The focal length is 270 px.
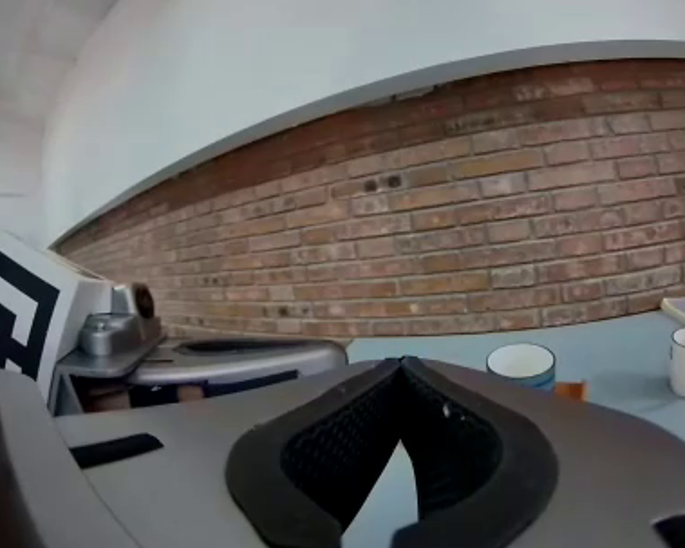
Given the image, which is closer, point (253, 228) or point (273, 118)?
point (273, 118)

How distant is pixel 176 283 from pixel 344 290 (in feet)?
2.999

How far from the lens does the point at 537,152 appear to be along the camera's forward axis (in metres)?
0.510

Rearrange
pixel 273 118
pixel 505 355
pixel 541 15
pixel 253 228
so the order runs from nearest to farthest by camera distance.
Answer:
pixel 505 355
pixel 541 15
pixel 273 118
pixel 253 228

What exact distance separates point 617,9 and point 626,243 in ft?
1.864

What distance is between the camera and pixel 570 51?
0.340m

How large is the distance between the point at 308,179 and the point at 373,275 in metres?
0.356

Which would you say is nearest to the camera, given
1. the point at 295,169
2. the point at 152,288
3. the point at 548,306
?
the point at 548,306

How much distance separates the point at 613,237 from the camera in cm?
46.3

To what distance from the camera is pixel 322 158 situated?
78.2 cm

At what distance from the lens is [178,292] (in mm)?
1281

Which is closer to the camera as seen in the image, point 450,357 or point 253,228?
point 450,357

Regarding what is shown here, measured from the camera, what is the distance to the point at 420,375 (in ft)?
0.317

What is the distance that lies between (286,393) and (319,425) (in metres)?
0.021

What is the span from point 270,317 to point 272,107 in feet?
2.271

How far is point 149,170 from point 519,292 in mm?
1412

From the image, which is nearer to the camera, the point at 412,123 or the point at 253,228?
the point at 412,123

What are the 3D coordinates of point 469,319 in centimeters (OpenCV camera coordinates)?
(33.2, 12.9, 68.3)

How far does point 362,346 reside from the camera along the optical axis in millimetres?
784

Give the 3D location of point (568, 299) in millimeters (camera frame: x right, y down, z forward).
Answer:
(558, 84, 549)

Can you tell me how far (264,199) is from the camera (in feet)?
3.005

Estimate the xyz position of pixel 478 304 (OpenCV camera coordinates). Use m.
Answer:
(0.350, 0.089, 0.663)

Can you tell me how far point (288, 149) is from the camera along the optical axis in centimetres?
83.4
